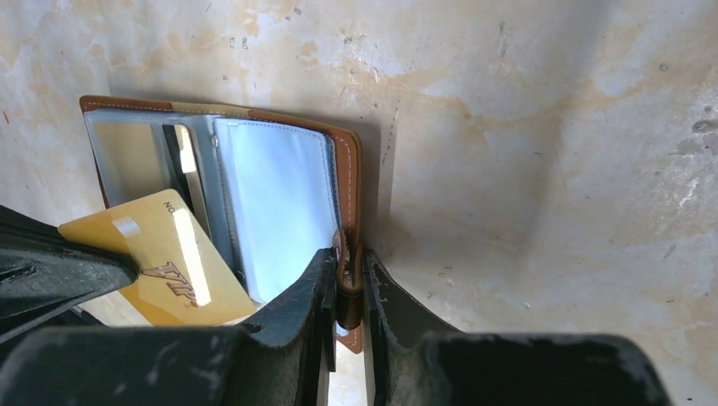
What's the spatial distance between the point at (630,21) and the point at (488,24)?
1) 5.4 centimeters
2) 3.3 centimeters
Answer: 2)
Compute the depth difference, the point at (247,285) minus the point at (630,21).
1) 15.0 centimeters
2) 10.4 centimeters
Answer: 2)
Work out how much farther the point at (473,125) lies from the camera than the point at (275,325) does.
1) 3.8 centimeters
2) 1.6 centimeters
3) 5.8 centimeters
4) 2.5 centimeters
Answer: 1)
